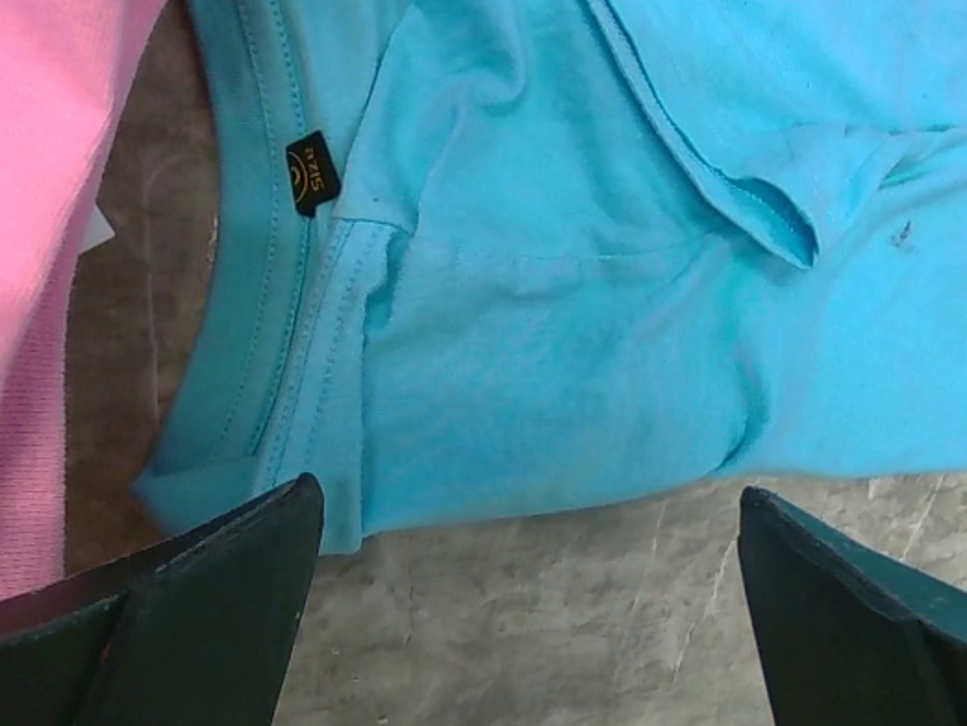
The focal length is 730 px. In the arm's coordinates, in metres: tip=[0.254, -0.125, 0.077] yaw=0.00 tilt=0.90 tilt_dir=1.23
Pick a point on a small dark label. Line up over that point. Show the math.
Small dark label: at (310, 167)
Going straight down, the gripper lands at: (460, 468)
Error right in the image ~ -0.039 m
Error up in the image ~ 0.077 m
Image right, in the arm's axes = (cos(yaw), sin(yaw)) = (cos(0.00), sin(0.00)) = (1.000, 0.000)
Image up, in the arm's axes = (-sin(yaw), cos(yaw)) = (0.000, 1.000)
Move = error right * image right + error up * image up = -0.039 * (1.000, 0.000) + 0.077 * (0.000, 1.000) = (-0.039, 0.077) m
Target = tip + move = (0.254, -0.125) + (-0.039, 0.077) = (0.215, -0.048) m
Length of the move = sqrt((-0.039)**2 + 0.077**2) = 0.086 m
Lined up to begin with (within 0.02 m)? 0.086 >= 0.02, so no
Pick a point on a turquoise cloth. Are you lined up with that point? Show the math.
Turquoise cloth: at (673, 225)
Going straight down, the gripper lands at: (460, 468)
Error right in the image ~ 0.064 m
Error up in the image ~ 0.071 m
Image right, in the arm's axes = (cos(yaw), sin(yaw)) = (cos(0.00), sin(0.00)) = (1.000, 0.000)
Image up, in the arm's axes = (-sin(yaw), cos(yaw)) = (0.000, 1.000)
Move = error right * image right + error up * image up = 0.064 * (1.000, 0.000) + 0.071 * (0.000, 1.000) = (0.064, 0.071) m
Target = tip + move = (0.254, -0.125) + (0.064, 0.071) = (0.318, -0.054) m
Length of the move = sqrt(0.064**2 + 0.071**2) = 0.096 m
Lined up (within 0.02 m)? 0.096 >= 0.02, so no
